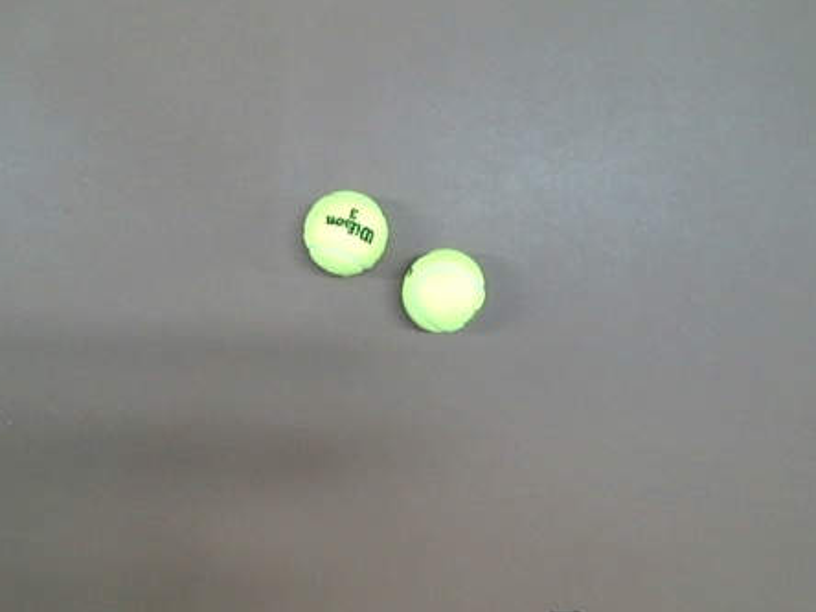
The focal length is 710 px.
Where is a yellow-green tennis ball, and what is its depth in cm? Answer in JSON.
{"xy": [348, 232], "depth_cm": 55.8}
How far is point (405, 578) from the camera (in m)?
0.672
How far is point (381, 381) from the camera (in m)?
0.639
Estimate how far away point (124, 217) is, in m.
0.624
